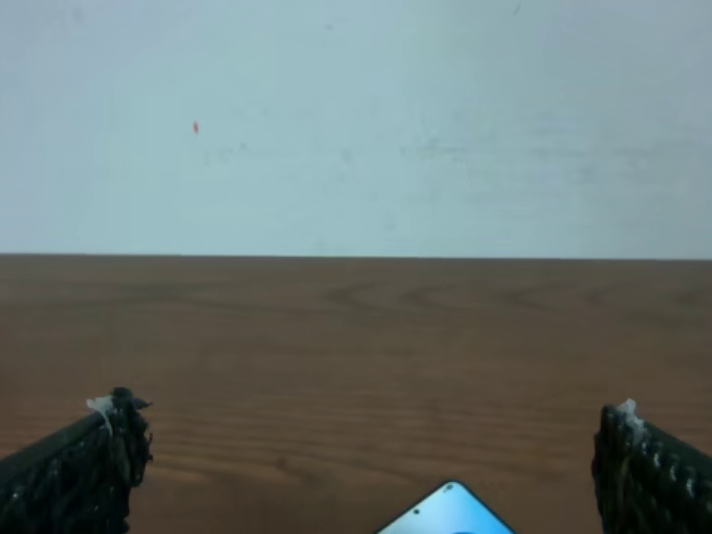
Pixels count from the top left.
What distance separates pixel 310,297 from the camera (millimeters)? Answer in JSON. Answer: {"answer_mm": 541}
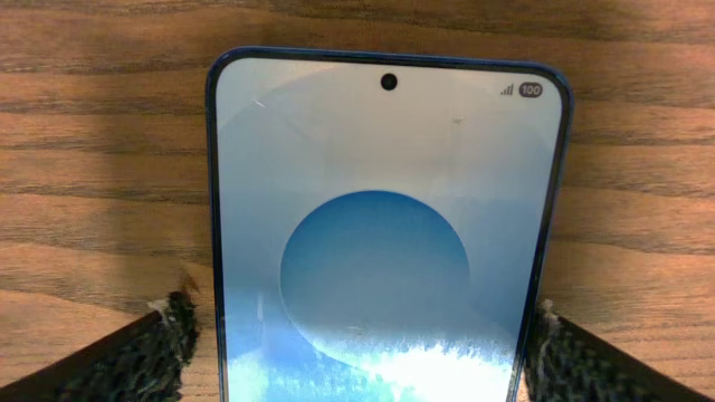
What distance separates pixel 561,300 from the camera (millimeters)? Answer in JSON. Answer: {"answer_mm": 93}
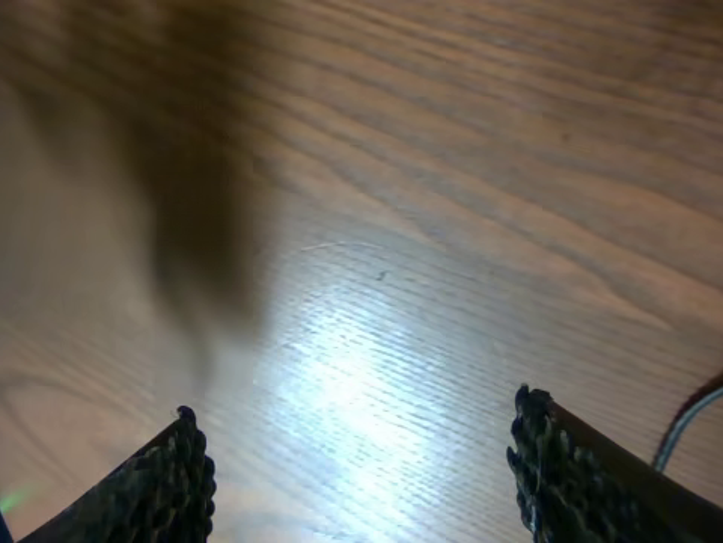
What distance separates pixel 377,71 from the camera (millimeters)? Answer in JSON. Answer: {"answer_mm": 224}
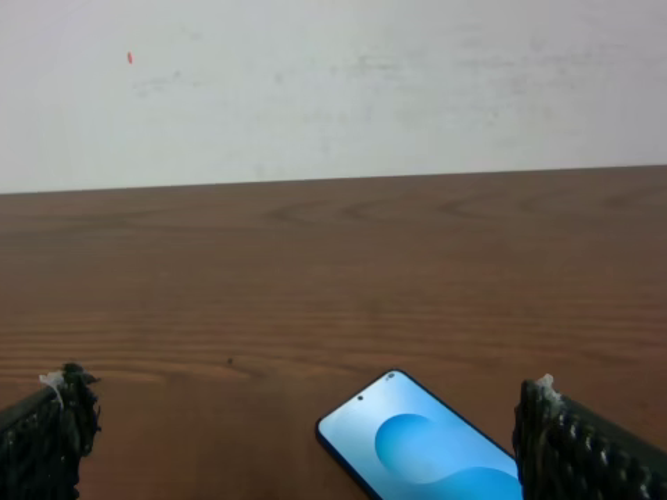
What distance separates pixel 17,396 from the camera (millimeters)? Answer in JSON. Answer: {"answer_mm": 299}
